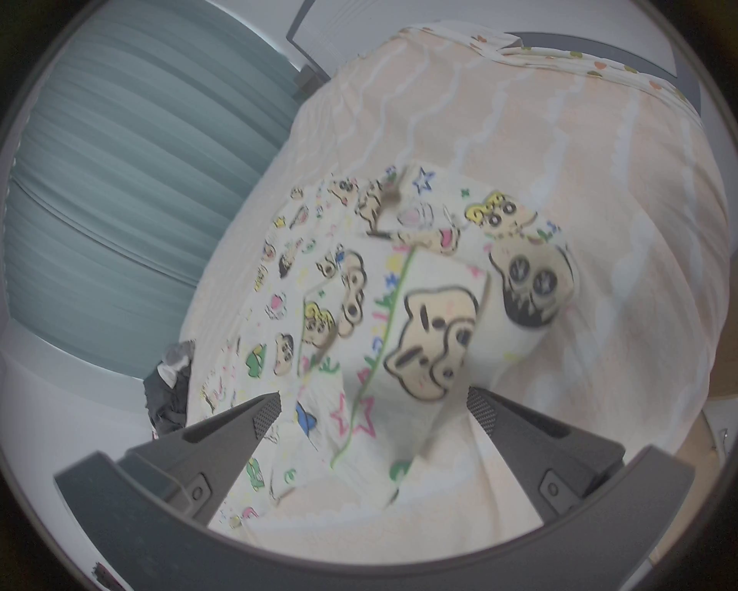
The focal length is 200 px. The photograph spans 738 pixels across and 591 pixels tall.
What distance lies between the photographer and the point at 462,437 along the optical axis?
87 millimetres

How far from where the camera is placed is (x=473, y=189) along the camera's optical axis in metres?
0.128

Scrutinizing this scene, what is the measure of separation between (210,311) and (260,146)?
118.1 cm

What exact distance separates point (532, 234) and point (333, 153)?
35.8 cm

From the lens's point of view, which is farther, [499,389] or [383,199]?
[383,199]

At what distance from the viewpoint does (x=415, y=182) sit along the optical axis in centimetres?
16.7

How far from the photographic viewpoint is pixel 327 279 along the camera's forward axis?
20.6cm

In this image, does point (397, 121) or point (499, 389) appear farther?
point (397, 121)

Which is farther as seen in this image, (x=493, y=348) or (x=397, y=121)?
(x=397, y=121)

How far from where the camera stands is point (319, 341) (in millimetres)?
174

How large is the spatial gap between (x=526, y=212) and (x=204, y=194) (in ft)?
5.438

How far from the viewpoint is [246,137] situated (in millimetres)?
966

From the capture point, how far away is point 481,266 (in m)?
0.096

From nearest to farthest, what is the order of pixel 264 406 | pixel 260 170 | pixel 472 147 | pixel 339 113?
1. pixel 264 406
2. pixel 472 147
3. pixel 339 113
4. pixel 260 170

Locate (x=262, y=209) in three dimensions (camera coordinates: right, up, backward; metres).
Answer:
(-0.333, 0.269, -0.552)

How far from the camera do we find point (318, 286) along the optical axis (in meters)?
0.207

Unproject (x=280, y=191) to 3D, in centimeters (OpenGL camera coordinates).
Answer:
(-24.9, 29.3, -49.5)

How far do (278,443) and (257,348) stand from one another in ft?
0.440

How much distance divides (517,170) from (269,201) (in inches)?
24.61

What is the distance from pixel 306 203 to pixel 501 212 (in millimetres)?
267

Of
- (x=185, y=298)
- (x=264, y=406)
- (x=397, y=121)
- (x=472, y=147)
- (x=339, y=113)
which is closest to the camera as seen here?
(x=264, y=406)

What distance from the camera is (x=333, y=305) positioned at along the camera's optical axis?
18.8cm

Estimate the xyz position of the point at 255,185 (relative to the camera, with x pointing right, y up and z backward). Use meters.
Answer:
(-0.806, 0.781, -1.191)
